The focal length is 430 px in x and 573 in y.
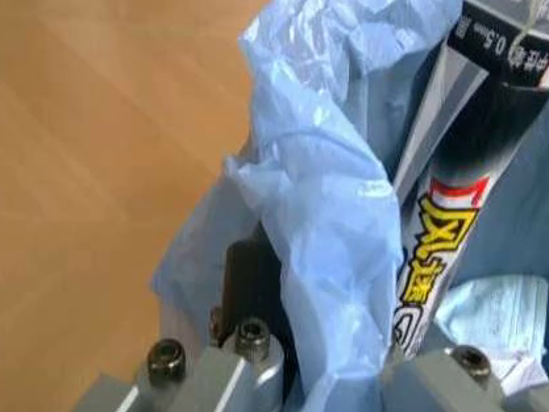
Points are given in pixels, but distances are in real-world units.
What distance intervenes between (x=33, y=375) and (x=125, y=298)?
11.6 centimetres

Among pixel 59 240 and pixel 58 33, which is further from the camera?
pixel 58 33

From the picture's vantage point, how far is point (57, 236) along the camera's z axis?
0.534 metres

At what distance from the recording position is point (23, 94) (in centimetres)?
67.0

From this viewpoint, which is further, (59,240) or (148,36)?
(148,36)

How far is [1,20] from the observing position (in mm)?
770

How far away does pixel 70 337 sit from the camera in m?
0.464

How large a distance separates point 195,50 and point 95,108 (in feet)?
0.727

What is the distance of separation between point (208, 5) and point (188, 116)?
0.978 feet

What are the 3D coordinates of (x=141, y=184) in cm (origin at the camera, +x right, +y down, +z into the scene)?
(-19.2, -2.2, 60.7)

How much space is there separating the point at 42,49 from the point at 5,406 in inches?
19.97

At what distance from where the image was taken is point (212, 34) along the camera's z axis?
33.90 inches

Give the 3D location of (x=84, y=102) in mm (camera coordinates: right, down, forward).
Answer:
(-309, -127, 684)

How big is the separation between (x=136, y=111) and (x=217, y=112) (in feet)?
0.442

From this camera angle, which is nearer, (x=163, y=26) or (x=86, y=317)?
(x=86, y=317)

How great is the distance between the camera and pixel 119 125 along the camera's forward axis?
0.666 m

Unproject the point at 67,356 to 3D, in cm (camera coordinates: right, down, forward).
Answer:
(-22.8, 12.4, 45.2)

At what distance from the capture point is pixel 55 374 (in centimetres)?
43.9

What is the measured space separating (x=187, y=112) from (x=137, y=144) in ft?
0.334

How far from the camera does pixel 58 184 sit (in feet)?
1.903

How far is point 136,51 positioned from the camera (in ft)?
2.578
